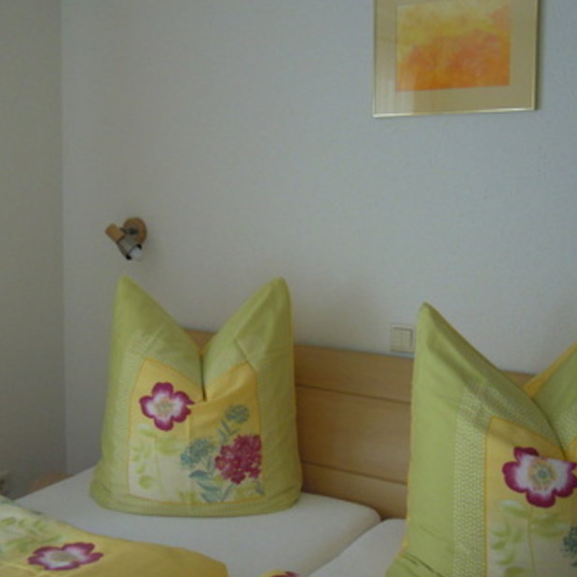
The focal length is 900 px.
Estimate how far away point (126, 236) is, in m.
3.268
